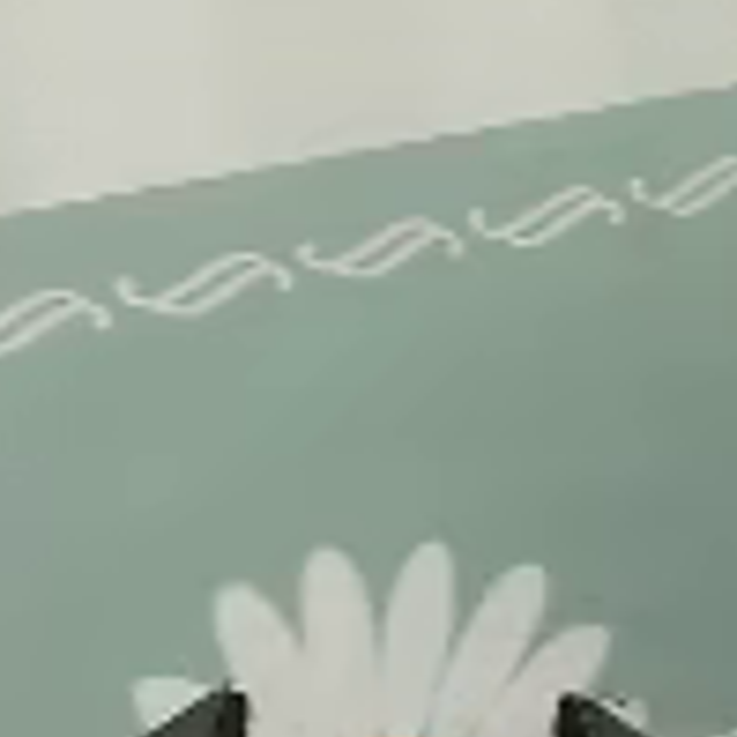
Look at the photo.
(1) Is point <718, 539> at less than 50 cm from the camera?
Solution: Yes.
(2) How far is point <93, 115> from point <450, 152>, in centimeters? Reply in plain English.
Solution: A straight line from point <93, 115> to point <450, 152> would be 6.6 cm long.
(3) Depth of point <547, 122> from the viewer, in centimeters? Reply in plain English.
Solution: The distance between the lens and point <547, 122> is 33.7 cm.
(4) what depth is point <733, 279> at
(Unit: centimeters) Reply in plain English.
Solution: From where the picture was taken, point <733, 279> is about 35.4 cm away.
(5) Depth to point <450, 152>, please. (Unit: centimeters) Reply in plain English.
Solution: The z-distance from the camera to point <450, 152> is 33.1 cm.
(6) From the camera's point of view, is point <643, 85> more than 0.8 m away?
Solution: No.
